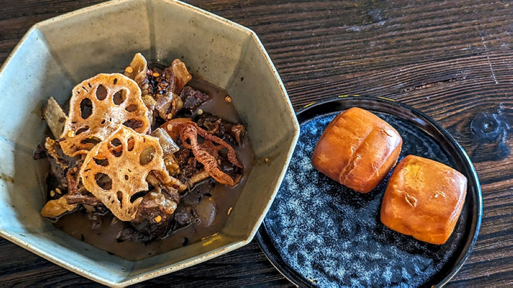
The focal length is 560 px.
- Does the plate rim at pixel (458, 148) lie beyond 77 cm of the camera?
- no
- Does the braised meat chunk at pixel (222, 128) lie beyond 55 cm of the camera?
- no
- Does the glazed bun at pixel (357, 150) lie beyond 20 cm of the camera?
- yes
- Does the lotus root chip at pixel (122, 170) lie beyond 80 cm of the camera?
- no
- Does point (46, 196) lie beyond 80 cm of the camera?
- no
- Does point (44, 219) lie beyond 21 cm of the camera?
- yes
